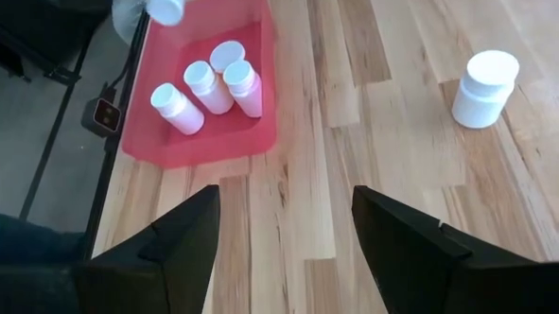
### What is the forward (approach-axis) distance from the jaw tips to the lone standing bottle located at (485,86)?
~15.6 centimetres

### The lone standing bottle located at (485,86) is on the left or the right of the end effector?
right

